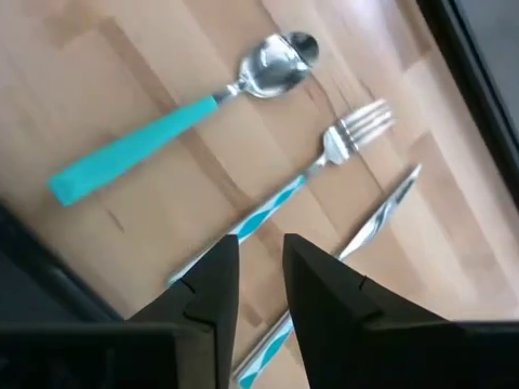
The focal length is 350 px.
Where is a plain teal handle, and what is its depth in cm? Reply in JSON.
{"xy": [98, 168], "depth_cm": 20.2}
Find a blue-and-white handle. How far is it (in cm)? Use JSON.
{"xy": [248, 226], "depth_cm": 24.2}
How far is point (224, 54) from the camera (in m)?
0.240
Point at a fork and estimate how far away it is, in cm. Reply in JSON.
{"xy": [360, 125], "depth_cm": 28.2}
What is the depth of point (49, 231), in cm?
20.1
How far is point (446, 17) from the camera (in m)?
0.298
